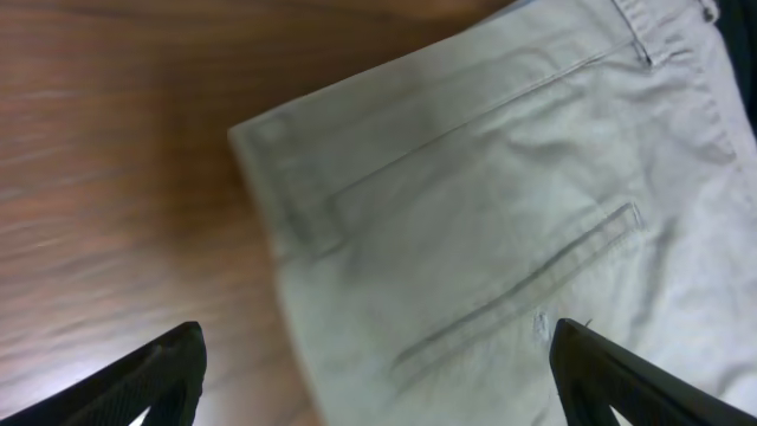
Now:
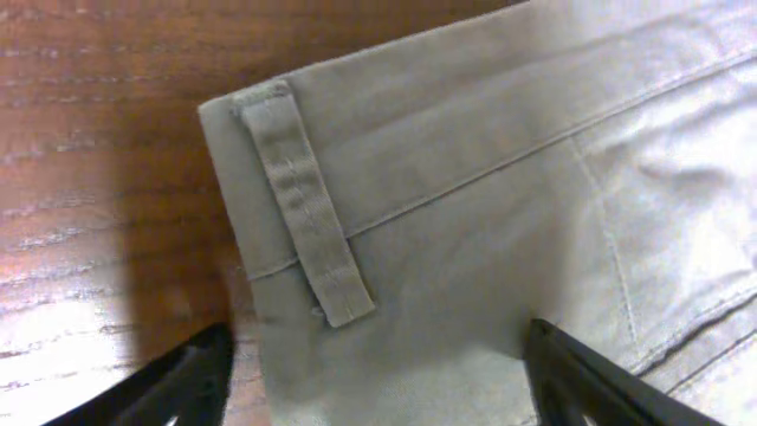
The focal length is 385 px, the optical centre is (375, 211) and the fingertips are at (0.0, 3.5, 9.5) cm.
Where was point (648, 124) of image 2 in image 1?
[512, 116]
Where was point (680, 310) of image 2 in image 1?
[550, 235]
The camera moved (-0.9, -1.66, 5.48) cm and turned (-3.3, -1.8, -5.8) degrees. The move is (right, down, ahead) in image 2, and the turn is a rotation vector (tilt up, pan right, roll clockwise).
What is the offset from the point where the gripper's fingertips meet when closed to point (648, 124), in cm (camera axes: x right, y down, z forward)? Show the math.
Same point in image 1: (512, 116)
Lens distortion: small
With the camera's turn undone = (512, 116) rotated by (3.3, 1.8, 5.8) degrees = (538, 106)
Parallax in x = 538 − 648 = -110 px
Pixels from centre = 538 − 375 = 163 px
Depth = (focal length × move right − pixels from centre × move ahead) / parallax = (385 × (-0.9) − 163 × 5.48) / (-110) = (-346.5 − 893.24) / (-110) = -1239.74 / (-110) = 11.3 cm
Right of the camera = (x − centre x) × depth / focal length = (648 − 375) × 11.3 / 385 = 8.0 cm
Down from the camera = (y − centre y) × depth / focal length = (124 − 211) × 11.3 / 385 = -2.6 cm
From the fingertips = (right, down, depth) − fingertips = (8.0, -2.6, 11.3) − (0.0, 3.5, 9.5) = (8.0, -6.1, 1.8) cm
If I closed now, would that point be between the fingertips? no
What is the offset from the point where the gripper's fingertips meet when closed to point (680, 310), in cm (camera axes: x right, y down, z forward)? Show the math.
Same point in image 1: (550, 235)
Lens distortion: small
With the camera's turn undone = (550, 235) rotated by (3.3, 1.8, 5.8) degrees = (562, 231)
Parallax in x = 562 − 680 = -118 px
Pixels from centre = 562 − 375 = 187 px
Depth = (focal length × move right − pixels from centre × move ahead) / parallax = (385 × (-0.9) − 187 × 5.48) / (-118) = (-346.5 − 1024.76) / (-118) = -1371.26 / (-118) = 11.6 cm
Right of the camera = (x − centre x) × depth / focal length = (680 − 375) × 11.6 / 385 = 9.2 cm
Down from the camera = (y − centre y) × depth / focal length = (310 − 211) × 11.6 / 385 = 3.0 cm
From the fingertips = (right, down, depth) − fingertips = (9.2, 3.0, 11.6) − (0.0, 3.5, 9.5) = (9.2, -0.5, 2.1) cm
If I closed now, would that point be between the fingertips? no
